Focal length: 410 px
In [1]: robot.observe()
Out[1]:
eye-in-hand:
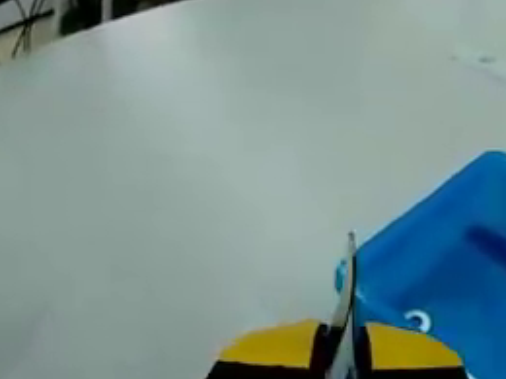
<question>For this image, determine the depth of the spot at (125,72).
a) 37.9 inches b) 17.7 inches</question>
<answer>b)</answer>
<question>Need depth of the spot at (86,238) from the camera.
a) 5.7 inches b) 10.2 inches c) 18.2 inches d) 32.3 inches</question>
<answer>b)</answer>
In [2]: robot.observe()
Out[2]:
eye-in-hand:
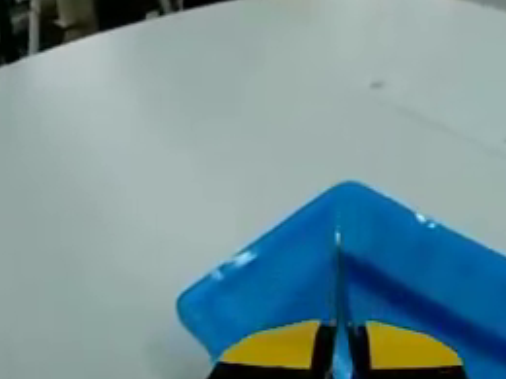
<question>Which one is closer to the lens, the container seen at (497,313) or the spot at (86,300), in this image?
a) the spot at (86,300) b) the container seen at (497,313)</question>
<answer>b)</answer>
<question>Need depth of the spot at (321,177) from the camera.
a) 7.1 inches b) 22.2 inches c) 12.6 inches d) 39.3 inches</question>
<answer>c)</answer>
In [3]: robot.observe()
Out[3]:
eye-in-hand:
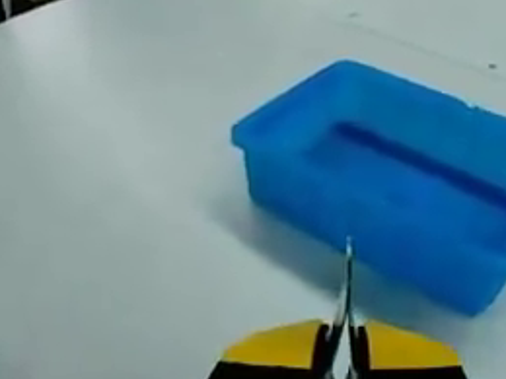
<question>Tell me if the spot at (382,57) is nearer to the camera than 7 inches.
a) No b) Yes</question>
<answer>a)</answer>
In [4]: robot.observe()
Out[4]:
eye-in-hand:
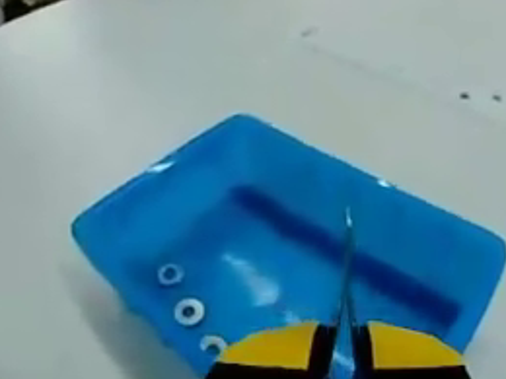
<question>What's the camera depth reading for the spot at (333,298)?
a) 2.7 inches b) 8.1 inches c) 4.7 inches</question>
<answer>b)</answer>
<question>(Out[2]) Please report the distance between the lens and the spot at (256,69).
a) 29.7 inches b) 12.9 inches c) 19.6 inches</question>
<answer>c)</answer>
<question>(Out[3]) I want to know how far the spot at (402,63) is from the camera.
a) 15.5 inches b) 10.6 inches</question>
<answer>a)</answer>
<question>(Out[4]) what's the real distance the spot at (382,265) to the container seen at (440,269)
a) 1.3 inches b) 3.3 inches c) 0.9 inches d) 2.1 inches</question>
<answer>a)</answer>
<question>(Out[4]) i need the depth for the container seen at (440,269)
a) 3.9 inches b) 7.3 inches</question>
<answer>b)</answer>
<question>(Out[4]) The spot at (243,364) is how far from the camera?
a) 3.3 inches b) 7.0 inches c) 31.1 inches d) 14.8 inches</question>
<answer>a)</answer>
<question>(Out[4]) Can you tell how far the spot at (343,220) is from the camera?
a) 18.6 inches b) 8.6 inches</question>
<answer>b)</answer>
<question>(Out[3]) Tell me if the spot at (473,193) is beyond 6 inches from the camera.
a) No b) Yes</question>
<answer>b)</answer>
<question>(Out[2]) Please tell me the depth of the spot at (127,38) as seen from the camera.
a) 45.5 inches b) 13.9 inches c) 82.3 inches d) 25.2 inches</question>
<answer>d)</answer>
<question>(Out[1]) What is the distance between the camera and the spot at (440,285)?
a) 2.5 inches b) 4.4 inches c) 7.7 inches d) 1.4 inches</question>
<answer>c)</answer>
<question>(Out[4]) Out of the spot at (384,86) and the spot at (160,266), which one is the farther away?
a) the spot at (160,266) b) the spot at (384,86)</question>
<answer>b)</answer>
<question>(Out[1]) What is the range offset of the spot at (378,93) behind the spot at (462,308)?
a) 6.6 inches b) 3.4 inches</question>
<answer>a)</answer>
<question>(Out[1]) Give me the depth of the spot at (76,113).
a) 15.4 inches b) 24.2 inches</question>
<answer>a)</answer>
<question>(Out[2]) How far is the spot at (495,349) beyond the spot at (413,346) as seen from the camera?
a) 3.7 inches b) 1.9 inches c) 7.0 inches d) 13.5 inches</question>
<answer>a)</answer>
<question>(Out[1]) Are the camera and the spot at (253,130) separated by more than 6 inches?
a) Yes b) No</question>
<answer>a)</answer>
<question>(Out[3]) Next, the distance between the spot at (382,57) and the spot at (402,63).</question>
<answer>0.9 inches.</answer>
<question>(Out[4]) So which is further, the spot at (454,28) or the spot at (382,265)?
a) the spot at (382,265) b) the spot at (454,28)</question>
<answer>b)</answer>
